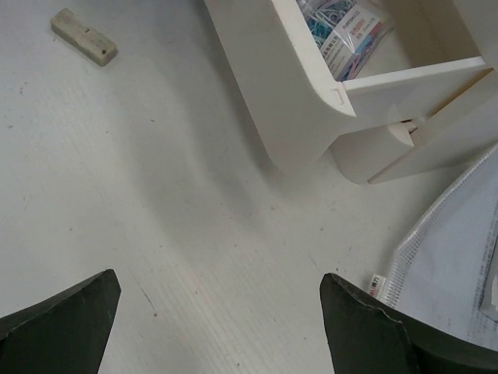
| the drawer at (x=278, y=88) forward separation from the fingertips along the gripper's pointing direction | 122 mm |
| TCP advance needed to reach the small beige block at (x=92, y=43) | 247 mm |
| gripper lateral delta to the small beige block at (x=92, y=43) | 115 mm left |
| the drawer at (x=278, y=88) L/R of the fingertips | right |
